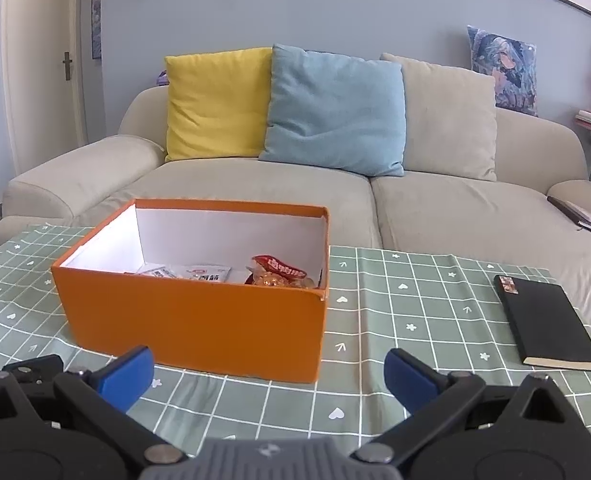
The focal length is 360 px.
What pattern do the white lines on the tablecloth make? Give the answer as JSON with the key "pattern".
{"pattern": "grid"}

Which lies at the greater depth: the spot at pixel <97, 39> or the spot at pixel <284, 26>? Answer in a sentence.
The spot at pixel <97, 39> is farther.

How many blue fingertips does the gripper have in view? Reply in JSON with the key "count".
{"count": 2}

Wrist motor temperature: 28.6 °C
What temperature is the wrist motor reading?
It reads 28.6 °C.

I need to know: is the black book at <547, 320> over 95 cm from the camera?
no

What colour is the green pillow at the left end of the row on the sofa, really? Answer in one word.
Yellow

